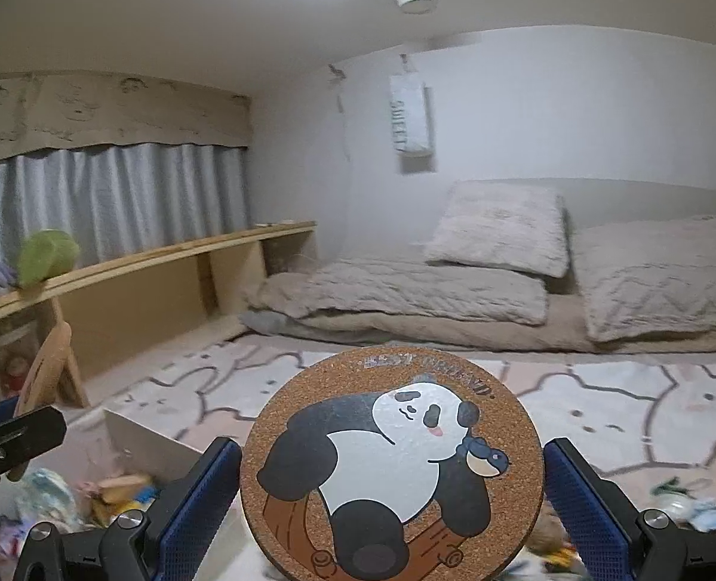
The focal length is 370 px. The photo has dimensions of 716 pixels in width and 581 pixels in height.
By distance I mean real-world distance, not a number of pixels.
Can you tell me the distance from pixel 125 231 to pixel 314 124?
2.673ft

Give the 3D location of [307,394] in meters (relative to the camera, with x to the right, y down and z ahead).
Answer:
(-0.018, 0.036, 0.123)

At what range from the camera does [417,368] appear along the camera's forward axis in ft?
0.42

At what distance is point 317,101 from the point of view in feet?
4.41

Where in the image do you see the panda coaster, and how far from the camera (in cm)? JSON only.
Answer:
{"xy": [390, 479], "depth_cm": 9.5}

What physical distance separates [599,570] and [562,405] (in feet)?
1.77

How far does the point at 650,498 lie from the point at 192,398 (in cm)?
81.8

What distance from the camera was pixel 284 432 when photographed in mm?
112

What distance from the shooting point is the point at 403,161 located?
1.26m

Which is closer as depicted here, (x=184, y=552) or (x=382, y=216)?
(x=184, y=552)

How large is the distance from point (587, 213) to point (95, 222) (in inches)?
61.37

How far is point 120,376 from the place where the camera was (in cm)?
78.8

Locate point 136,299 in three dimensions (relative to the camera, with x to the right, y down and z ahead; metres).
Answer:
(-0.694, 0.006, 1.006)

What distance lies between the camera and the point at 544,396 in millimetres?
544

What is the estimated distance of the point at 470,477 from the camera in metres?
0.09

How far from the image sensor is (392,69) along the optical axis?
1185 mm

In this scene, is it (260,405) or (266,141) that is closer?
(260,405)

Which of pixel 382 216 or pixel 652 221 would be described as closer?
pixel 652 221
